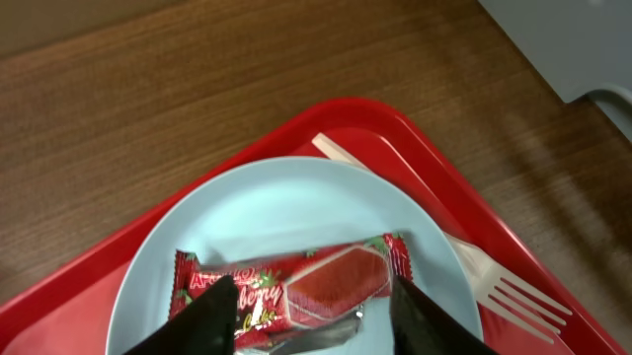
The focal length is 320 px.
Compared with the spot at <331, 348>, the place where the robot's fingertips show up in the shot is higher.
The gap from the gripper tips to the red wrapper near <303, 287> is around 77 mm.
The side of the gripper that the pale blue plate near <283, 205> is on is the left.
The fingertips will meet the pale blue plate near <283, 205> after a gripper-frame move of 20 mm to the left, 31 mm down and 100 mm forward.
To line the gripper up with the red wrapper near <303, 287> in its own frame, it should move 6 mm to the left and 54 mm down.
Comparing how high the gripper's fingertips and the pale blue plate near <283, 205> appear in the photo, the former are lower.
